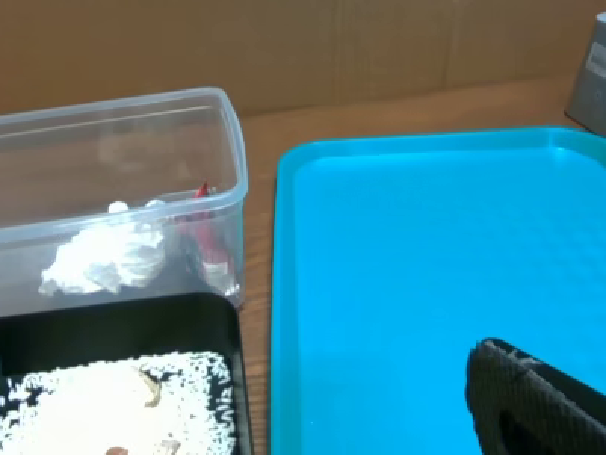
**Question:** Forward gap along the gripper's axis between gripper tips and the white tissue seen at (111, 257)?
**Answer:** 165 mm

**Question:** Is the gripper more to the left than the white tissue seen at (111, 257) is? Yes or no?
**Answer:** no

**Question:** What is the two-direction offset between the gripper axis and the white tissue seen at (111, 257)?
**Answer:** left 72 mm, down 91 mm

